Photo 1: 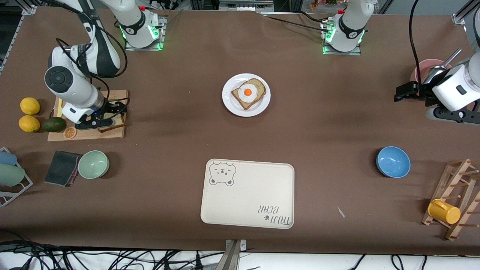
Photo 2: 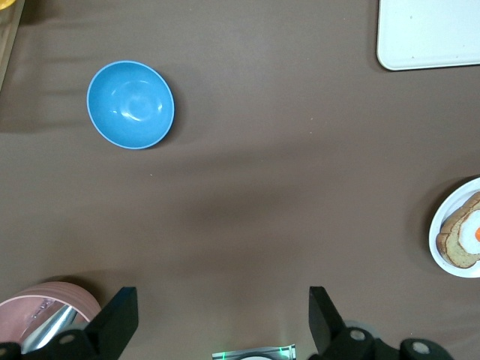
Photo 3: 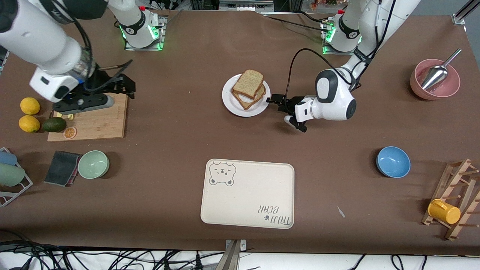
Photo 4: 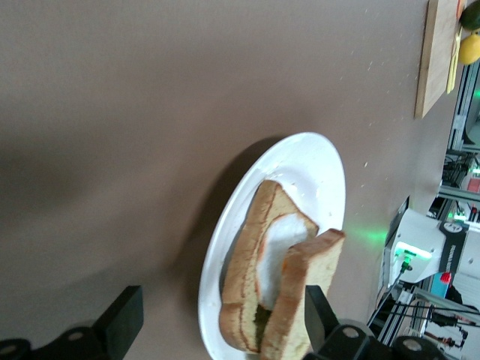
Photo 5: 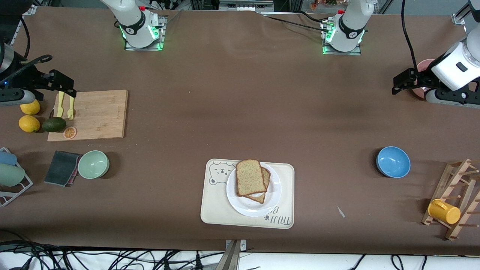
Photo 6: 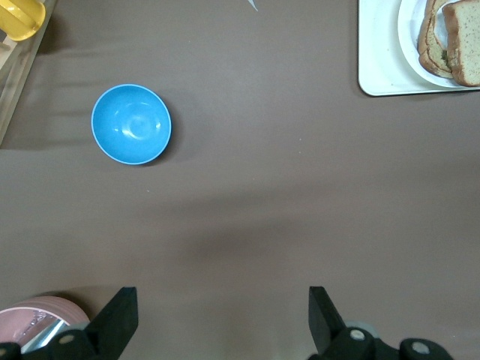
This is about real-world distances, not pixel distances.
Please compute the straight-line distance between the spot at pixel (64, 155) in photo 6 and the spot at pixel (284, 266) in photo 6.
They're about 48.7 cm apart.

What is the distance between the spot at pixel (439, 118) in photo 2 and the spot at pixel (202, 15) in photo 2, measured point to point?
~46.1 cm

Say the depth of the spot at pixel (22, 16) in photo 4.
Somewhere near 12.2 cm.

